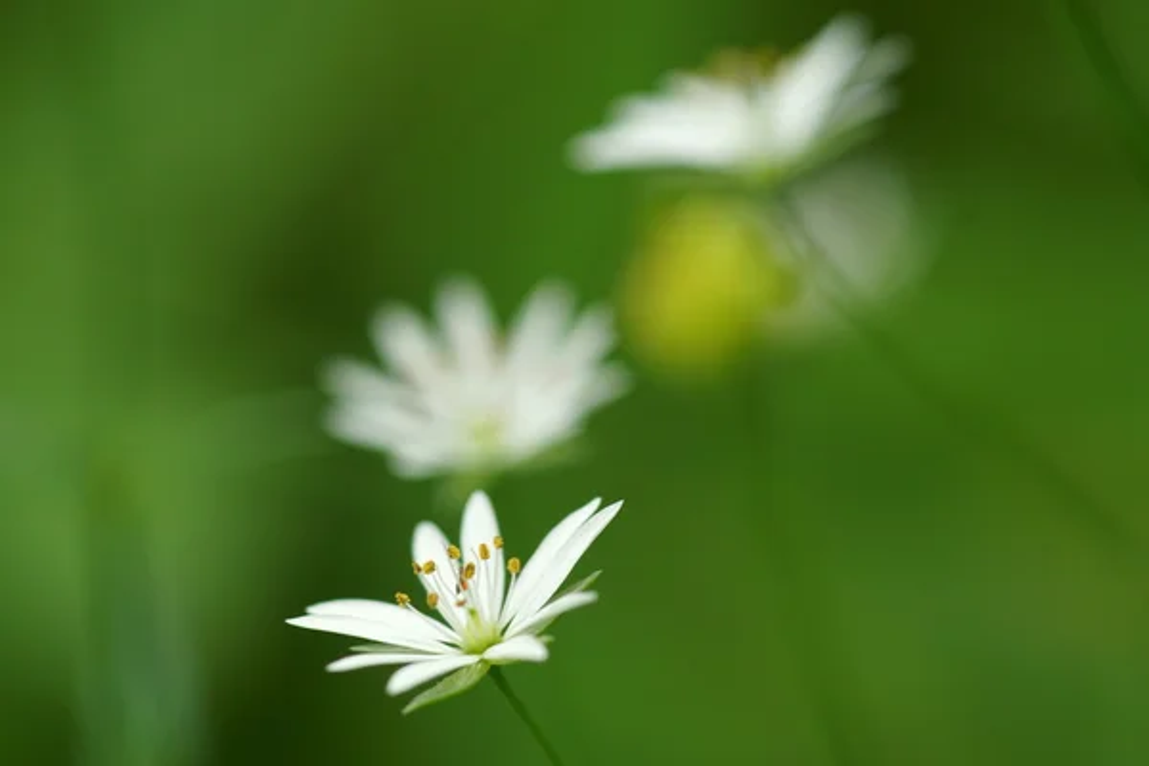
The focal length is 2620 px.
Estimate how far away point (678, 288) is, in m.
0.139
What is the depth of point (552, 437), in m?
0.113
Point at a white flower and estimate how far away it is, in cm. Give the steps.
Location: (753, 110)
Endpoints: (577, 159), (906, 60)
Span in the image = sqrt((906 - 577)**2 + (159 - 60)**2) = 344 px
Physical span ~ 1.5 cm
Distance = focal length * physical span / span in the image = 2620 * 1.5 / 344 = 11.4 cm
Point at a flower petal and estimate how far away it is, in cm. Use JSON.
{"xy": [368, 630], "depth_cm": 9.2}
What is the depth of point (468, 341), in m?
0.126
